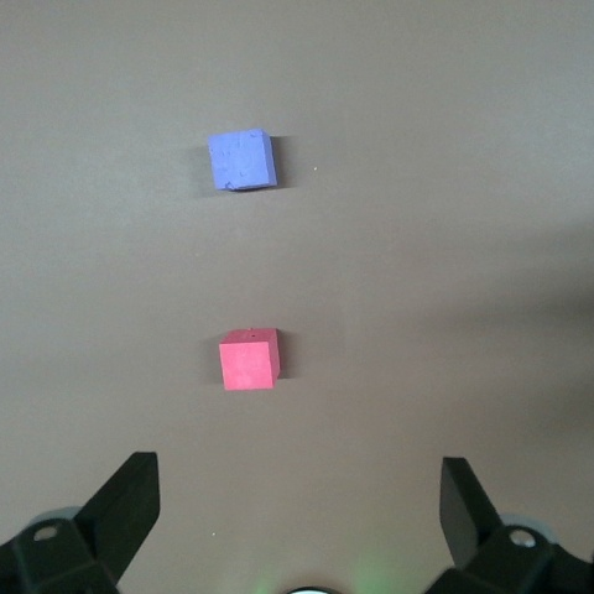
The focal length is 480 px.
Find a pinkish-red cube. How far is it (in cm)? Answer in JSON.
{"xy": [248, 352], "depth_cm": 57.3}
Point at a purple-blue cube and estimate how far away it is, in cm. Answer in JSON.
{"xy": [243, 161], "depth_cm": 52.8}
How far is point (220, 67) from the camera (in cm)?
56.1
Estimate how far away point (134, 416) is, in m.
0.661
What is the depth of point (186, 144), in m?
0.581
